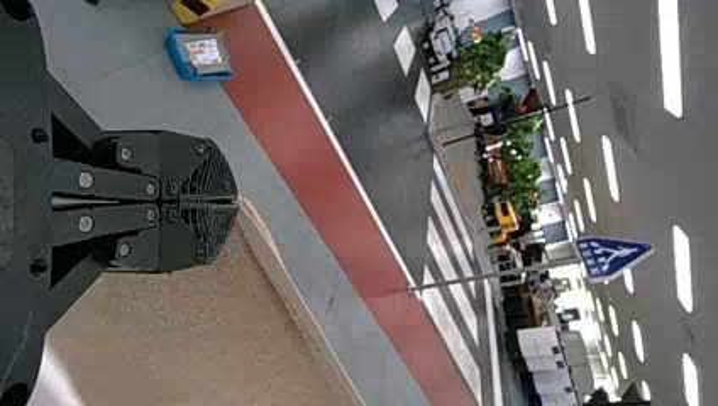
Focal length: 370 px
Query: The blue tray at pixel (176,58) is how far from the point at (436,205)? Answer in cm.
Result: 442.3 centimetres.
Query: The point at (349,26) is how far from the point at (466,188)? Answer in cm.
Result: 514.5 centimetres.
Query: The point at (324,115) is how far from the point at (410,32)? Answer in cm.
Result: 574.4 centimetres.
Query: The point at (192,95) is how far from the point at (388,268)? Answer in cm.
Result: 220.2 centimetres.
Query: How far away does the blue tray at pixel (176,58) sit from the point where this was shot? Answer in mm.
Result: 1680 millimetres.
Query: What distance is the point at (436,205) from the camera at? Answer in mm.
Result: 5557 millimetres.
